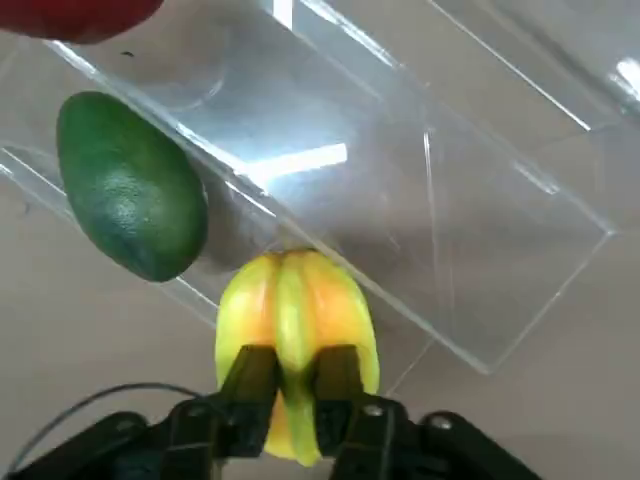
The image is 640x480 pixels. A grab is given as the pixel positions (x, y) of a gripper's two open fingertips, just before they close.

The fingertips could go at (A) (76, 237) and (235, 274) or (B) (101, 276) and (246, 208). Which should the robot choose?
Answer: B

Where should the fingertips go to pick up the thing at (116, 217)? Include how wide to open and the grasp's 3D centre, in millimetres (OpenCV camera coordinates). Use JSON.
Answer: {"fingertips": [[63, 203], [230, 166]], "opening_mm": 87, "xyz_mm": [-88, -29, 190]}

